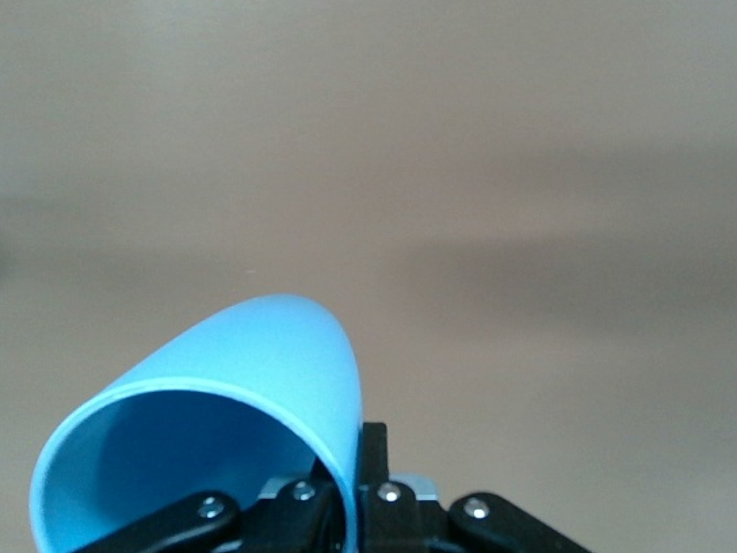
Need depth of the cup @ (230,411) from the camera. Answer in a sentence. The cup @ (230,411) lies at roughly 21.4 cm from the camera.
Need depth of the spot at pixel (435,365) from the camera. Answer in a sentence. The spot at pixel (435,365) lies at roughly 45.0 cm from the camera.
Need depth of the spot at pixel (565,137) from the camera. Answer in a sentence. The spot at pixel (565,137) lies at roughly 36.5 cm from the camera.
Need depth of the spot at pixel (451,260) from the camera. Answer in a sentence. The spot at pixel (451,260) lies at roughly 41.1 cm from the camera.
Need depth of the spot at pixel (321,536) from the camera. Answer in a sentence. The spot at pixel (321,536) lies at roughly 11.4 cm from the camera.
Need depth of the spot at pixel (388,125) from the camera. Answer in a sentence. The spot at pixel (388,125) lies at roughly 37.6 cm from the camera.
